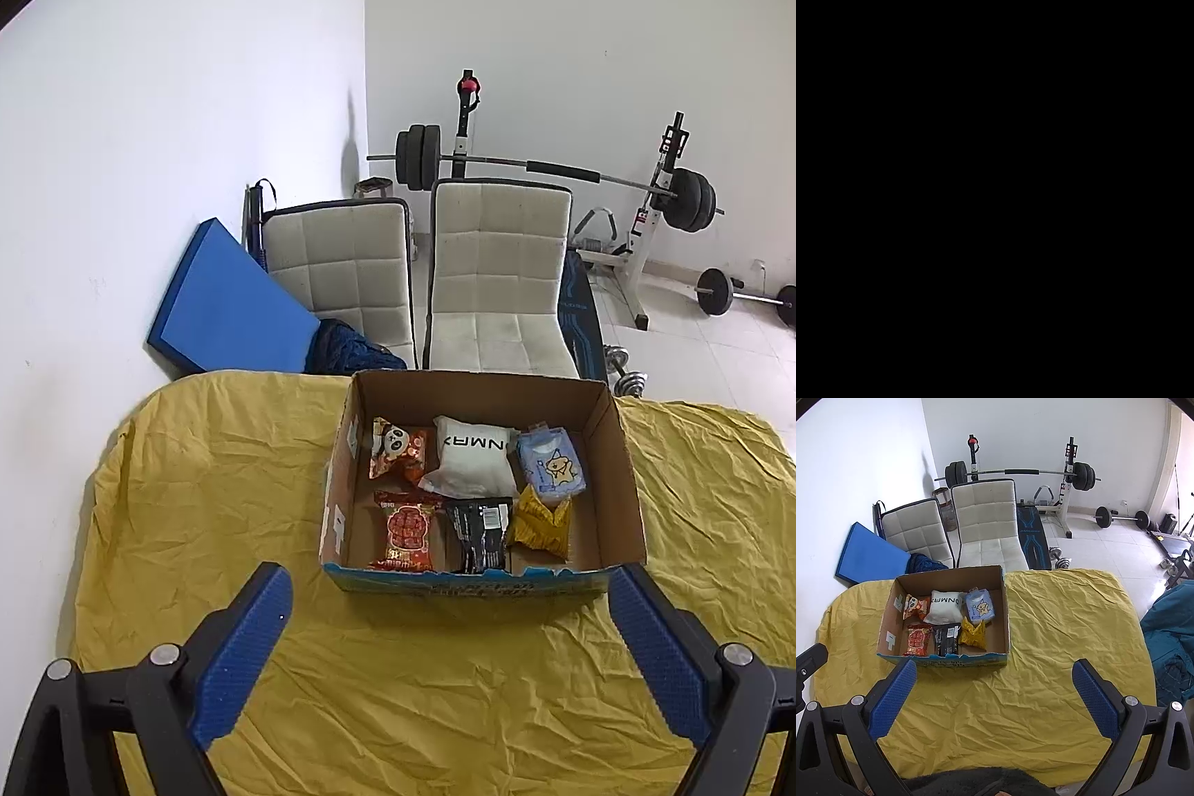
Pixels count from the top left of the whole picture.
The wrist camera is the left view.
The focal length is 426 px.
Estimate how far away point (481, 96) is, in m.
1.455
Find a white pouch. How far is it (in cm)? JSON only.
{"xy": [472, 456], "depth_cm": 51.4}
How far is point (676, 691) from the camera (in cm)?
7.2
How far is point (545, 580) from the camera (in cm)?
40.2
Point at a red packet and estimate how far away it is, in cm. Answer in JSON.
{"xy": [408, 532], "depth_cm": 48.1}
